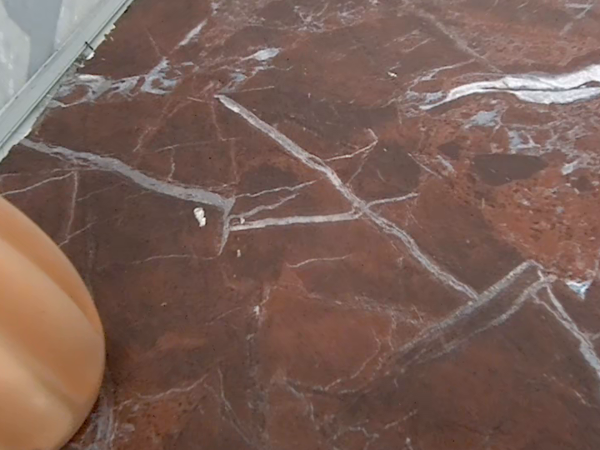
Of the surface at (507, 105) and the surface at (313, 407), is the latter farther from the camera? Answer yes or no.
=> no
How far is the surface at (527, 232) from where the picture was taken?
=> The distance between the lens and the surface at (527, 232) is 20.0 cm.
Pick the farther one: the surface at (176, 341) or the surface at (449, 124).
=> Of the surface at (176, 341) and the surface at (449, 124), the more remote from the camera is the surface at (449, 124).
